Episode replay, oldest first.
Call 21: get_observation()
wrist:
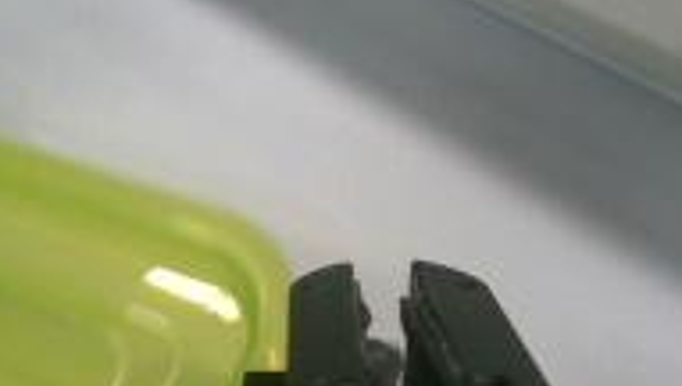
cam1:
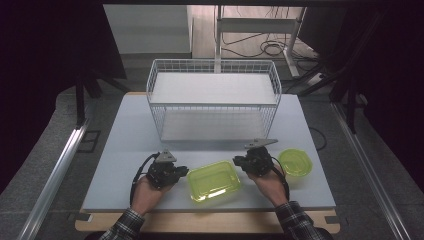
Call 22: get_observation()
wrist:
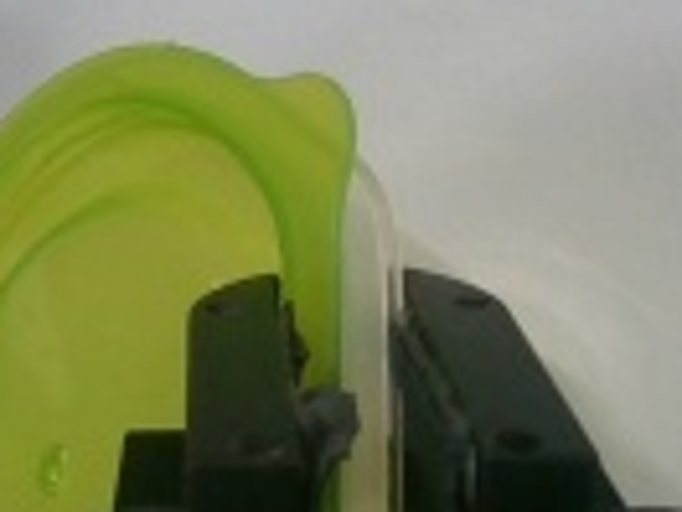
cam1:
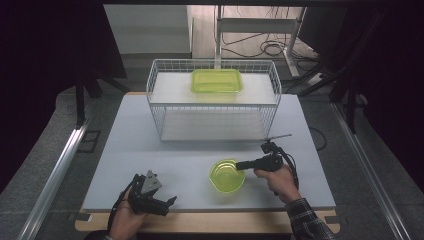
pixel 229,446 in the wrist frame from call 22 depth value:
80 millimeters
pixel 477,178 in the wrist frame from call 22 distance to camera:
191 millimeters
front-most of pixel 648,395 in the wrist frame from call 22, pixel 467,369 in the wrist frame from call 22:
pixel 467,369 in the wrist frame from call 22
